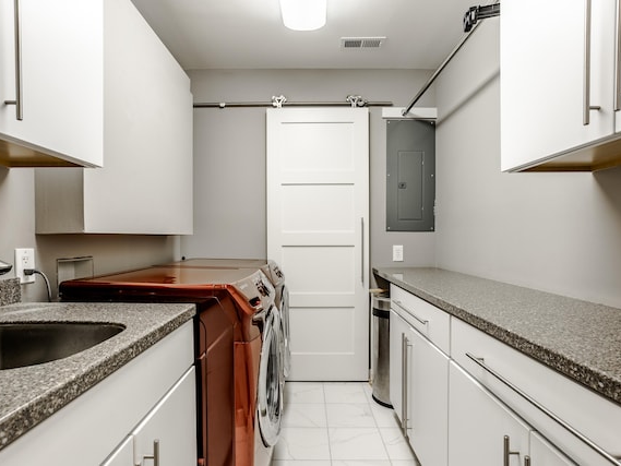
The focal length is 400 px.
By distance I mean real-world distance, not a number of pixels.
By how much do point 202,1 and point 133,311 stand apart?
180 cm

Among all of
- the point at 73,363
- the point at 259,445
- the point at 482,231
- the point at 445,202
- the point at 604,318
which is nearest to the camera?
the point at 73,363

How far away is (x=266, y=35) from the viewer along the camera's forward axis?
260 cm

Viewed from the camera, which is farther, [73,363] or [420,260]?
[420,260]

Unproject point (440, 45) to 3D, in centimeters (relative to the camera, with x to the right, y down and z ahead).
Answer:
(90, -130, 278)

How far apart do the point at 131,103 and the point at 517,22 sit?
1545 millimetres

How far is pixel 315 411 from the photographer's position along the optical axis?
2.57m

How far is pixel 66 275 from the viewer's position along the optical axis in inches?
65.2

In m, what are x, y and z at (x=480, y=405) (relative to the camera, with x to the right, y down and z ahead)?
(0.51, 0.52, 1.20)

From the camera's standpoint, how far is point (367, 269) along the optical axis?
313 cm

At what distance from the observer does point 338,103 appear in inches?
124

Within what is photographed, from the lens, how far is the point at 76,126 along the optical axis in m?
1.16

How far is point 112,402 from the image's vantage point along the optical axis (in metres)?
0.83

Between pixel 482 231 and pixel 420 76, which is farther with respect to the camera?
pixel 420 76

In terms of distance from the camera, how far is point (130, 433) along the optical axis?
90cm

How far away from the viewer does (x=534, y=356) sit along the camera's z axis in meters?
0.91

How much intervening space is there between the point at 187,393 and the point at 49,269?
789mm

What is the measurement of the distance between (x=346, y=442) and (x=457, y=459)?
937mm

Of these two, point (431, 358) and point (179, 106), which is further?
point (179, 106)

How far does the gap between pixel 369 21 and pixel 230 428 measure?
2335 mm

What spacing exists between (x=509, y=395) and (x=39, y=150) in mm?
1390

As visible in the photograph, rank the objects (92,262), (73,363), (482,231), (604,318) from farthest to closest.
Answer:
(482,231)
(92,262)
(604,318)
(73,363)

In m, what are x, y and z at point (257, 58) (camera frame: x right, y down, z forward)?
(-0.40, -1.30, 2.95)
